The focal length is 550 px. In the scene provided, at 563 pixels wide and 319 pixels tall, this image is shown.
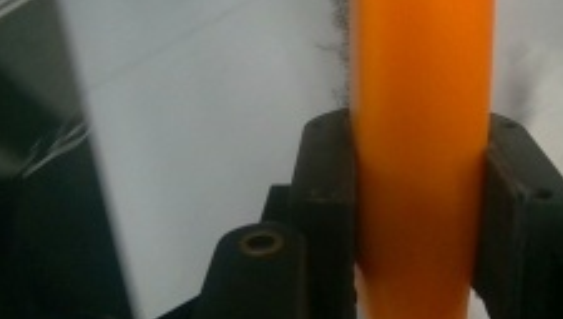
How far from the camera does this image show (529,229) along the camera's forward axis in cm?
7.1

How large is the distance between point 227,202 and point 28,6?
0.501 feet

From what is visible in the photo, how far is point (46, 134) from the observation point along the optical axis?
0.264 meters

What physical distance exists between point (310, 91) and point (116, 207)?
94 mm

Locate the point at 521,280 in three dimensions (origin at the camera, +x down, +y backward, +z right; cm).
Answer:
(1.7, -7.4, 3.4)

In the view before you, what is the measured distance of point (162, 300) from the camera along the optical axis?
0.731 ft

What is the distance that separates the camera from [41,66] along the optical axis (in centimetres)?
27.4

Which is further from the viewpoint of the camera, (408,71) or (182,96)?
(182,96)

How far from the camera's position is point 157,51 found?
0.829 ft

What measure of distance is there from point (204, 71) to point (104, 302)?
0.102 m

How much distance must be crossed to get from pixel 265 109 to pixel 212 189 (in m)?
0.039

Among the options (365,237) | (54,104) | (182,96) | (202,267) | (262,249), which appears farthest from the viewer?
(54,104)

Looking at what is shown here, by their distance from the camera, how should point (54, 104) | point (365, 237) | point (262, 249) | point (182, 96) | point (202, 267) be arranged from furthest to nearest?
1. point (54, 104)
2. point (182, 96)
3. point (202, 267)
4. point (365, 237)
5. point (262, 249)

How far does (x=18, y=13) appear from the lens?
287 mm

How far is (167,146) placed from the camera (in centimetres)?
23.9

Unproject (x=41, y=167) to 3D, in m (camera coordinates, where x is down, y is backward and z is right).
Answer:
(0.003, -0.261, -0.105)

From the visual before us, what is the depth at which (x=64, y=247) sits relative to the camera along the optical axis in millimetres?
248

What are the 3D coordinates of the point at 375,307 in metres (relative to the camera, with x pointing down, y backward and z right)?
(0.026, -0.096, 0.017)

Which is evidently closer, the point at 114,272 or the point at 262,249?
the point at 262,249

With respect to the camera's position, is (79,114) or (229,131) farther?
(79,114)

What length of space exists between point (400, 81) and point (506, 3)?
0.475 ft

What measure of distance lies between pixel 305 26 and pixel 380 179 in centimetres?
15.4

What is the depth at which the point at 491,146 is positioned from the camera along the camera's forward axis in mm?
87
